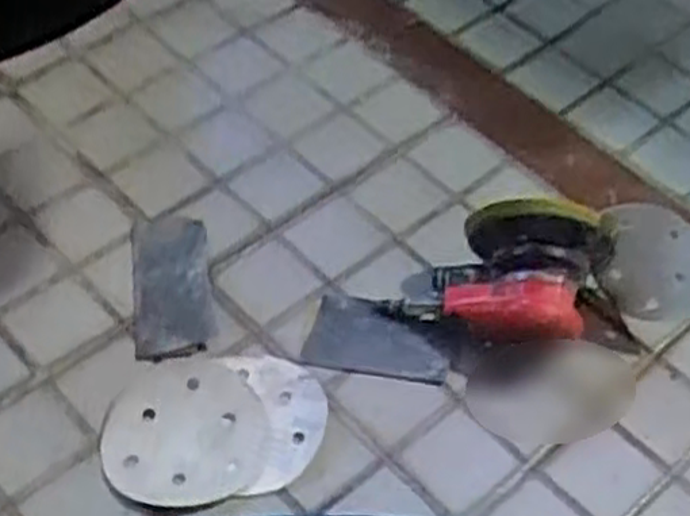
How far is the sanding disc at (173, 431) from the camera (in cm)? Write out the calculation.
Opposite edges: (100, 431), (269, 431)
Physical span ≈ 12.4 cm
Span in pixels = 269 - 100 = 169 px
Focal length ≈ 960 px
Depth = focal length * physical span / span in pixels = 960 * 12.4 / 169 = 70.4 cm
